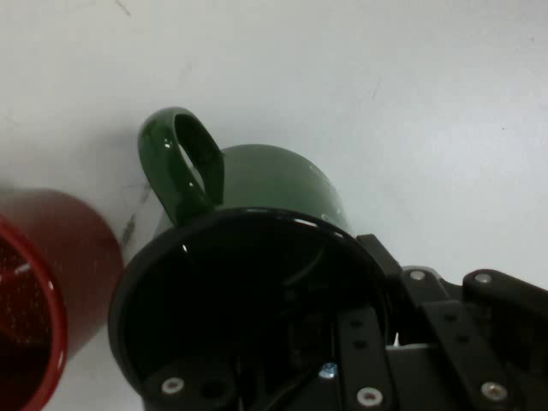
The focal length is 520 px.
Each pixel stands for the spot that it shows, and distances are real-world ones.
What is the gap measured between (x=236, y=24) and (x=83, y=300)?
14.9 cm

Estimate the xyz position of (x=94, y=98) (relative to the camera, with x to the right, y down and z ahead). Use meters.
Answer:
(-0.091, -0.054, 0.263)

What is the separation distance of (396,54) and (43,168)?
0.616 feet

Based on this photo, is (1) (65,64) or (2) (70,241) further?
(1) (65,64)

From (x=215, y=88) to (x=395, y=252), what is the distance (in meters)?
0.12

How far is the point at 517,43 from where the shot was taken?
25.6cm

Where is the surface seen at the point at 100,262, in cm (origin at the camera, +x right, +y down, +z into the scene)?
(-8.2, 2.7, 24.4)

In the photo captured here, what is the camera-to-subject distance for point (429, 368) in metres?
0.11

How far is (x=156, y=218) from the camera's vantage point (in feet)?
0.88

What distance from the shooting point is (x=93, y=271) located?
0.770ft

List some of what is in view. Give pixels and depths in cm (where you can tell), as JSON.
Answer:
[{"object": "red mug", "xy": [43, 283], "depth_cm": 19.5}, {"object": "green mug", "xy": [283, 184]}]

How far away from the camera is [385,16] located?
0.26 m

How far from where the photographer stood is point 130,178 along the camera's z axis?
0.27m

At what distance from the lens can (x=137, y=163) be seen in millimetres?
266

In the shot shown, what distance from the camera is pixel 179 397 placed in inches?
4.20

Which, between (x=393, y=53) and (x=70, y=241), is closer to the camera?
(x=70, y=241)

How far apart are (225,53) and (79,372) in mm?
185
